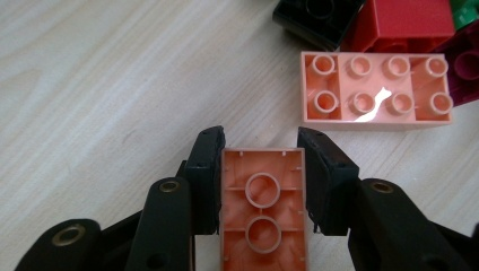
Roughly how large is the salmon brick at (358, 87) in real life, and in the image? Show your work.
Actual span ~ 6.3 cm
Opposite edges: (301, 87), (447, 89)
Span in pixels = sqrt((447 - 301)**2 + (89 - 87)**2) = 146 px
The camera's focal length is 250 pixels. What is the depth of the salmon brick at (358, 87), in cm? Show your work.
Distance = focal length * actual span / span in pixels = 250 * 6.3 / 146 = 10.8 cm
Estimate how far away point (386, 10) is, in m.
0.100
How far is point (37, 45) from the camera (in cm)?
12.8
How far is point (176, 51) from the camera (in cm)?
12.8
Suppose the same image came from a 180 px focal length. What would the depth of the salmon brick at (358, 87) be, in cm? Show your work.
Distance = focal length * actual span / span in pixels = 180 * 6.3 / 146 = 7.8 cm
